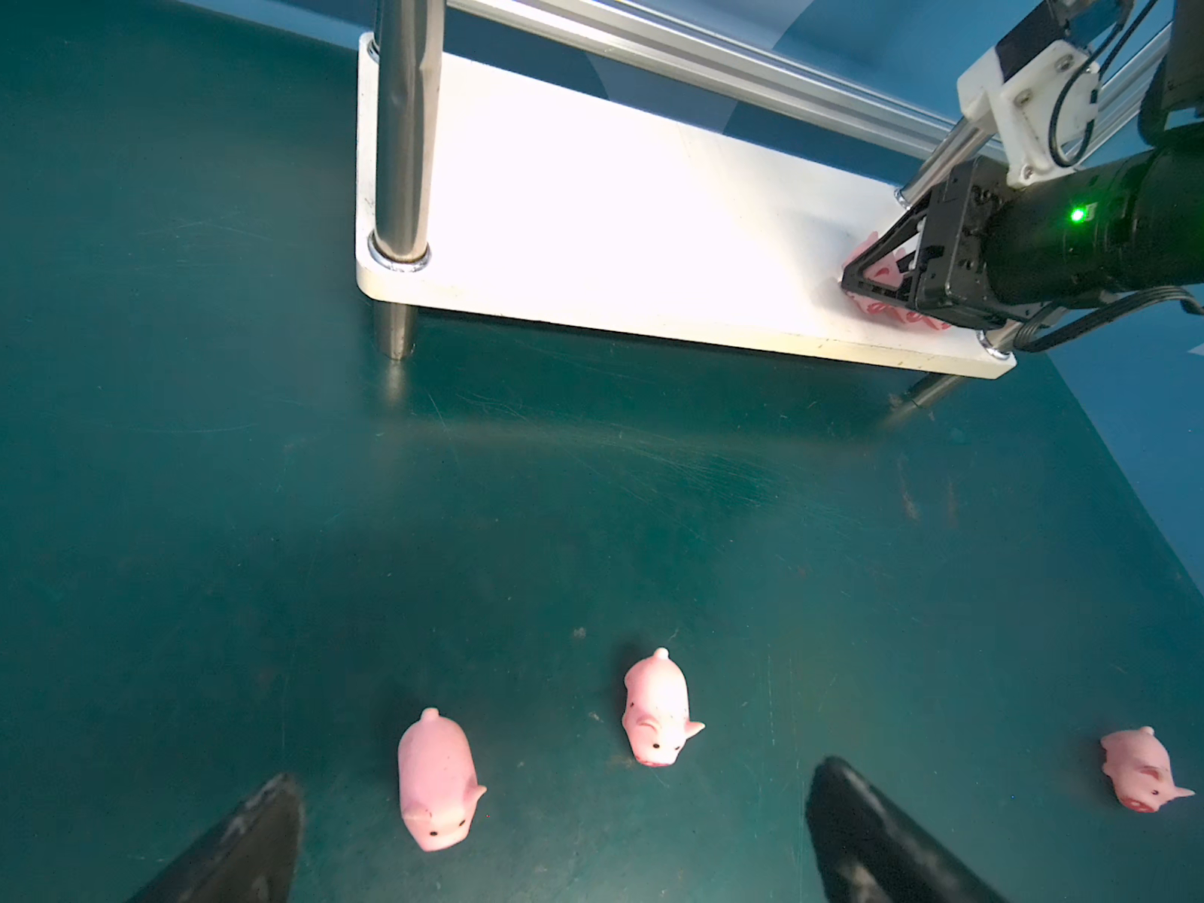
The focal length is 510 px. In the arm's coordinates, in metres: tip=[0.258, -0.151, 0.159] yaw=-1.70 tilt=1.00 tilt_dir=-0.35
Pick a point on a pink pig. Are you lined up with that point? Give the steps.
Pink pig: at (444, 792)
Spot straight below the gripper: (445, 787)
Offset right in the picture ≈ 0.000 m
Offset up in the picture ≈ -0.001 m
Picture right, in the arm's axes = (cos(yaw), sin(yaw)) = (cos(-1.70), sin(-1.70)) = (-0.129, -0.992)
Picture up, in the arm's axes = (-sin(yaw), cos(yaw)) = (0.992, -0.129)
Move = offset right * picture right + offset up * picture up = 0.000 * (-0.129, -0.992) + (-0.001) * (0.992, -0.129) = (-0.001, 0.000) m
New position = tip + move = (0.258, -0.151) + (-0.001, 0.000) = (0.257, -0.151) m
Distance to move = sqrt((-0.001)^2 + 0.000^2) = 0.001 m
Lined up (within 0.02 m)? 0.001 < 0.02, so yes
